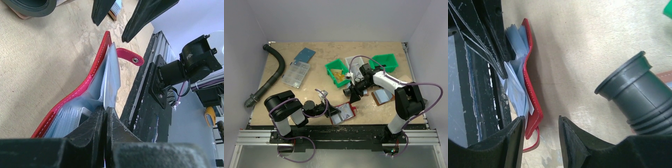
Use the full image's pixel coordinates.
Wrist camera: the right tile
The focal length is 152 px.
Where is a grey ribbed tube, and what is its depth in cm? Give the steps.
Position in the image: (637, 101)
Opposite edges: (628, 124), (668, 87)
Size in the image = √((668 − 628)² + (124 − 87)²) = 54 px
Actual size ≈ 4.1 cm
Distance from the camera = focal length × actual size / size in the image = 152 × 4.1 / 54 = 11.5 cm
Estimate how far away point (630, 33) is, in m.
0.174
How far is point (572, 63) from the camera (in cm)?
21.5
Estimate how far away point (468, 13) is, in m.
0.151
